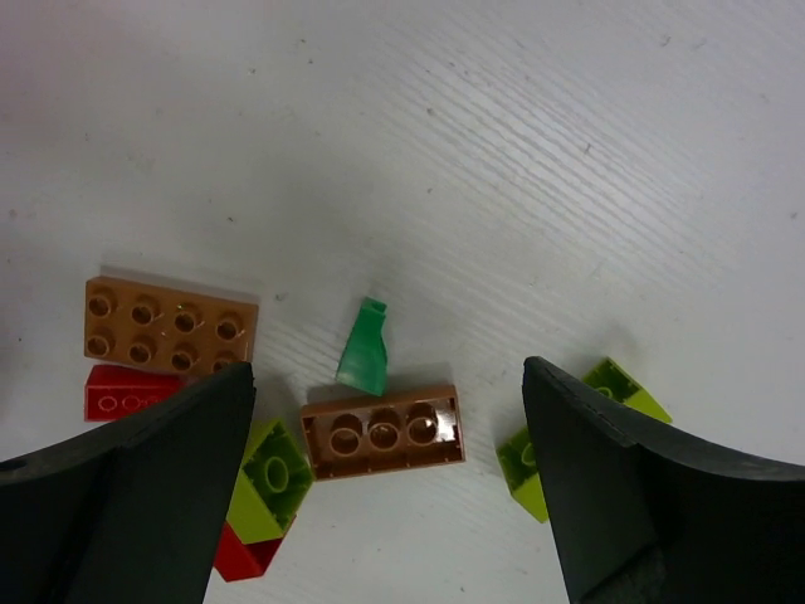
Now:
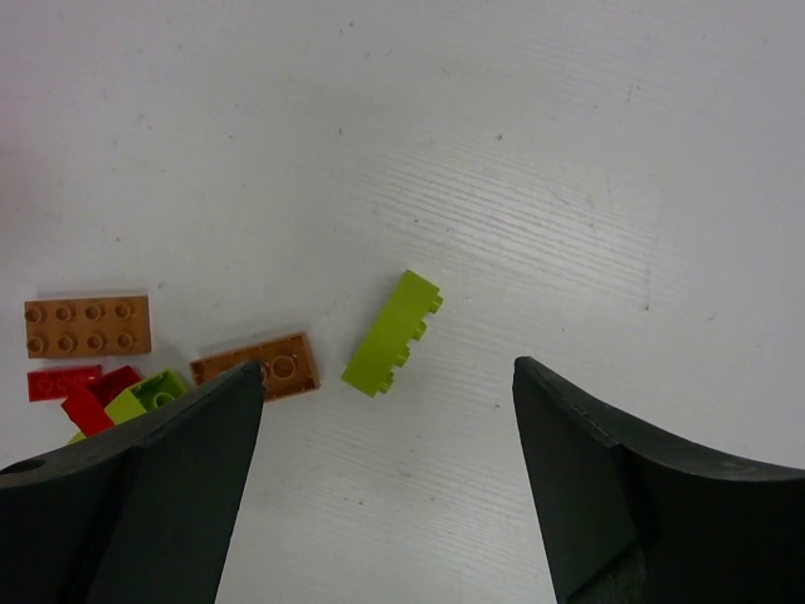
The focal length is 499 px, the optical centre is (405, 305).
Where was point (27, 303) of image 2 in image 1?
[89, 284]
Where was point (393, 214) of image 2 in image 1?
[618, 281]
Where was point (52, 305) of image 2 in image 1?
[125, 294]
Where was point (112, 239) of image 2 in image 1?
[223, 219]
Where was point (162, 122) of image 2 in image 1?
[333, 61]
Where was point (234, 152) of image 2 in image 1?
[429, 137]
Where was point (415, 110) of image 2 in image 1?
[702, 144]
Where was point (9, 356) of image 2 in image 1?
[54, 341]
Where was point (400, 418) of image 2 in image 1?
hidden
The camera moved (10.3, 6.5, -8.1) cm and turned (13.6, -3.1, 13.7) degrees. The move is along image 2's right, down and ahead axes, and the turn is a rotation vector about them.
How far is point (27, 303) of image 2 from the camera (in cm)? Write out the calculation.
In image 1: (89, 284)
Lens distortion: small
Corrected for the turn = (89, 284) rotated by (-13.6, 3.1, -13.7) degrees = (133, 475)
Disparity in y = 475 − 303 = 172 px
Pixels from centre = 475 − 305 = 170 px
Depth = (focal length × move down − pixels from centre × move ahead) ÷ disparity = (499 × 6.5 − 170 × (-8.1)) ÷ 172 = (3243.5 − (-1377)) ÷ 172 = 4620.5 ÷ 172 = 26.9 cm
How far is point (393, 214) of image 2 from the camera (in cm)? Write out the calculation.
In image 1: (618, 281)
Lens distortion: small
Corrected for the turn = (618, 281) rotated by (-13.6, 3.1, -13.7) degrees = (654, 345)
Disparity in x = 654 − 393 = 261 px
Pixels from centre = 654 − 405 = 249 px
Depth = (focal length × move right − pixels from centre × move ahead) ÷ disparity = (499 × 10.3 − 249 × (-8.1)) ÷ 261 = (5139.7 − (-2016.9)) ÷ 261 = 7156.6 ÷ 261 = 27.4 cm
